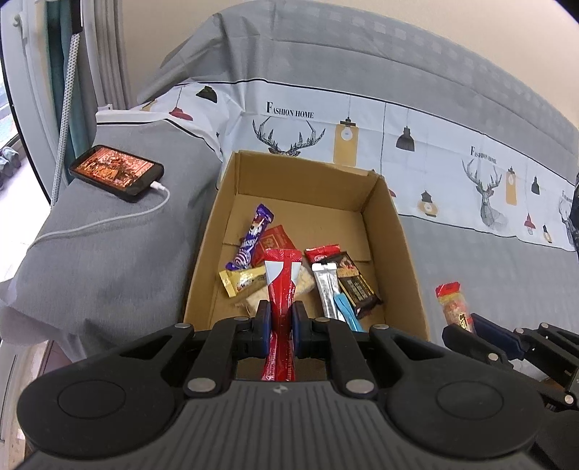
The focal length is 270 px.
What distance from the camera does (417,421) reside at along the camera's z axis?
0.043m

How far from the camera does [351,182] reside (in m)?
0.494

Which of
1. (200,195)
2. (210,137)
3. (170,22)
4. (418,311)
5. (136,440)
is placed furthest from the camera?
(170,22)

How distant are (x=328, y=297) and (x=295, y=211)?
208 mm

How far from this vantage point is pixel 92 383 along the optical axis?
0.163 feet

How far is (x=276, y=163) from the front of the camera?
479 millimetres

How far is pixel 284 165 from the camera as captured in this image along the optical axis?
48.2 cm

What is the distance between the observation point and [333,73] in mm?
587

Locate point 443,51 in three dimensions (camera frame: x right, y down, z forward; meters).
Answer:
(0.464, -0.548, 0.523)

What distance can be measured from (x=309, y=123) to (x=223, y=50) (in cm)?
31.1

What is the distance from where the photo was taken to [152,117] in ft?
1.371

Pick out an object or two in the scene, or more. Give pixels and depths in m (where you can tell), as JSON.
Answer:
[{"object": "purple bar", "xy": [252, 241], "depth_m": 0.415}, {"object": "cardboard box", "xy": [404, 254], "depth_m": 0.366}, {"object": "white cable", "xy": [126, 217]}, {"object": "grey cover", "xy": [109, 260], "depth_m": 0.264}, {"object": "red sachet", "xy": [275, 240], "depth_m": 0.452}, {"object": "gold-wrapped bar", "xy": [241, 281], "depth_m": 0.377}]

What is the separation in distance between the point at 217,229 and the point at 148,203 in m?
0.112

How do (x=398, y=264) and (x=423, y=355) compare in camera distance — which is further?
(x=398, y=264)

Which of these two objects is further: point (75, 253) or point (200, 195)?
point (200, 195)

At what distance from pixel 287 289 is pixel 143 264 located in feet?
0.723

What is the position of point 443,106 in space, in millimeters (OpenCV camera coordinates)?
(460, -386, 596)

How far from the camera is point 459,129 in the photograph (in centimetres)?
61.3
